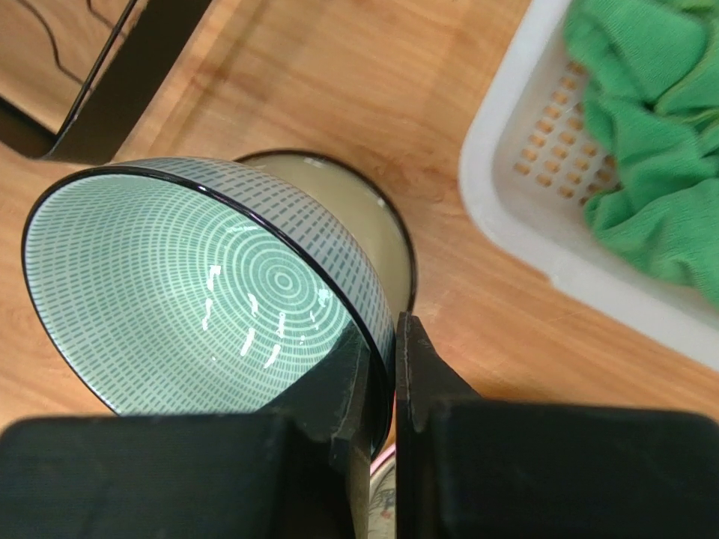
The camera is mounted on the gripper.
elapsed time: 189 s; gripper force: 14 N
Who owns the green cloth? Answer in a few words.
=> Can't tell from the photo.
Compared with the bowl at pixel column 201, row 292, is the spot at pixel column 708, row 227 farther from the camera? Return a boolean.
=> True
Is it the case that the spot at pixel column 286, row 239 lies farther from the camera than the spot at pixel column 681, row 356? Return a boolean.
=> False
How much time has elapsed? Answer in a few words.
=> 189 s
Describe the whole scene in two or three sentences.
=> A dark gripper is holding a bowl with a dark rim and a pale, patterned inside, tilted above a wood-look surface. Behind it is a round beige item with a dark rim, and to the right is a white plastic basket with a green cloth in it. Part of a dark frame-like object shows at the top left.
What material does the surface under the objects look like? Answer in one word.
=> Wood
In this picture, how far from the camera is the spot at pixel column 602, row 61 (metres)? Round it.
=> 0.24 m
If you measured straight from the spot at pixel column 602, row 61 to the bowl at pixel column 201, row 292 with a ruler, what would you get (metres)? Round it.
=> 0.22 m
